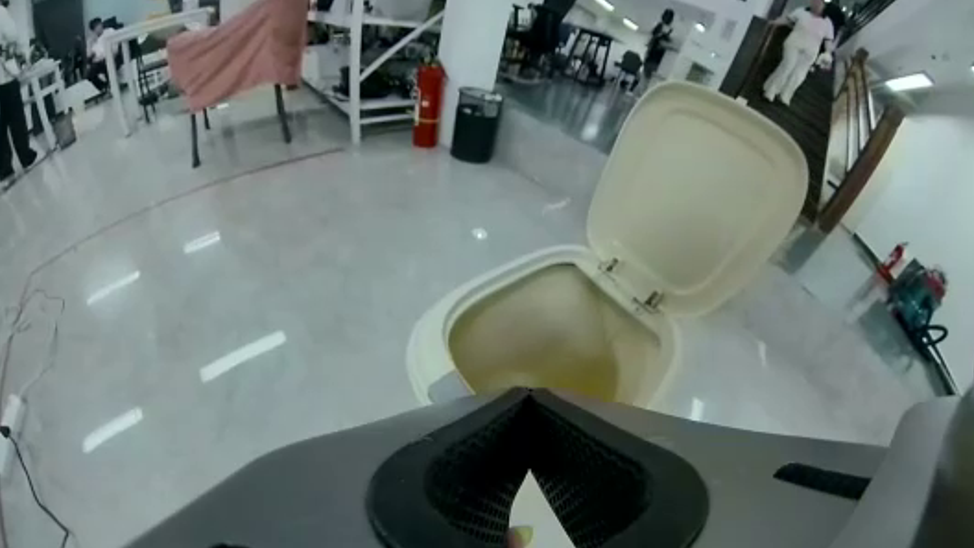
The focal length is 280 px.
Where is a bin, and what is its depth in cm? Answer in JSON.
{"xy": [480, 107], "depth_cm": 122.3}
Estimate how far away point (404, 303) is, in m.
0.68
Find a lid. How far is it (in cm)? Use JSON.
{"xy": [701, 190], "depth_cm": 25.1}
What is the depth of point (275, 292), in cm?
57.9
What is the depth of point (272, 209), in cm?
77.3
